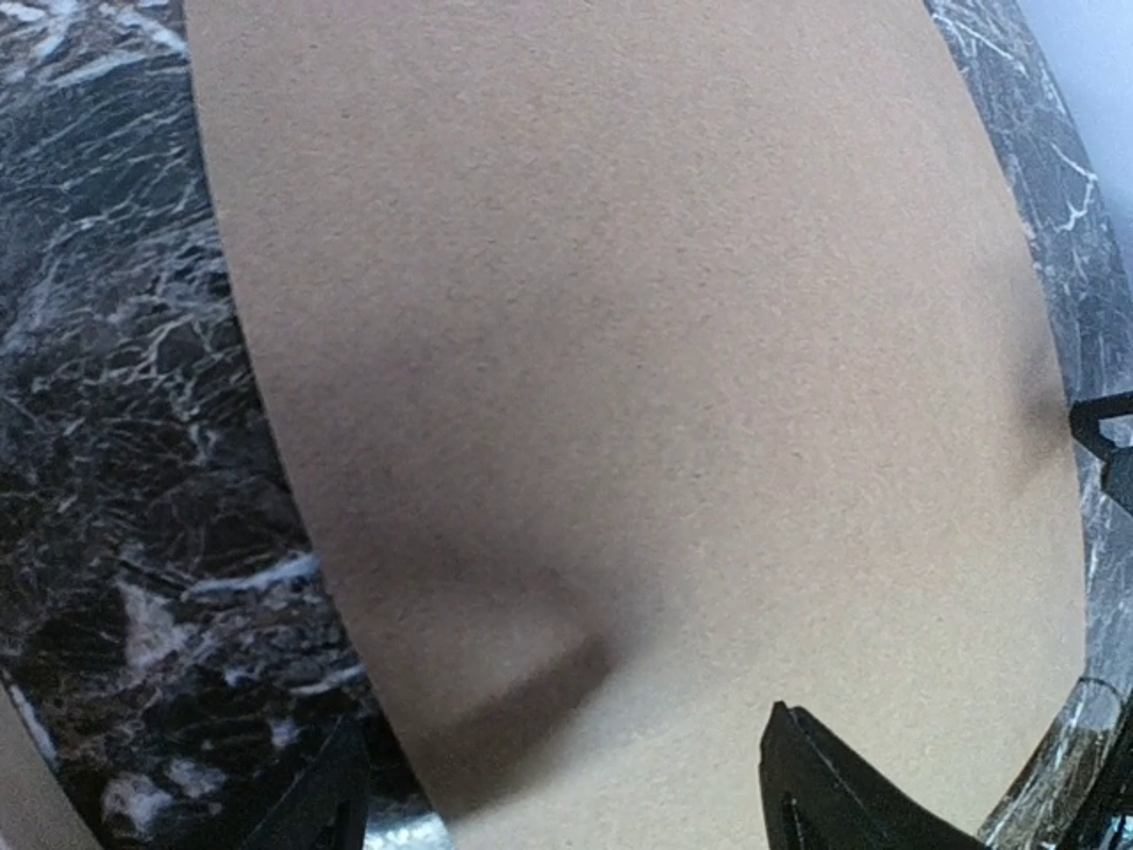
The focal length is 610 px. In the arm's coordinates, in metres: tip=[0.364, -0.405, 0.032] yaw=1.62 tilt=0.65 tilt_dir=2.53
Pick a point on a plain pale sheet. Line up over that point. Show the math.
Plain pale sheet: pixel (643, 310)
Going straight down, the gripper lands at: (527, 715)
Offset right in the image ≈ 0.027 m
Offset up in the image ≈ 0.081 m
Image right, in the arm's axes = (cos(yaw), sin(yaw)) = (cos(1.62), sin(1.62)) = (-0.049, 0.999)
Image up, in the arm's axes = (-sin(yaw), cos(yaw)) = (-0.999, -0.049)
Move = offset right · image right + offset up · image up = 0.027 · (-0.049, 0.999) + 0.081 · (-0.999, -0.049) = (-0.082, 0.023) m
New position = tip + move = (0.364, -0.405) + (-0.082, 0.023) = (0.282, -0.382) m
Distance to move = √((-0.082)² + 0.023²) = 0.085 m
Lined up before moving (within 0.02 m)? 0.085 ≥ 0.02, so no
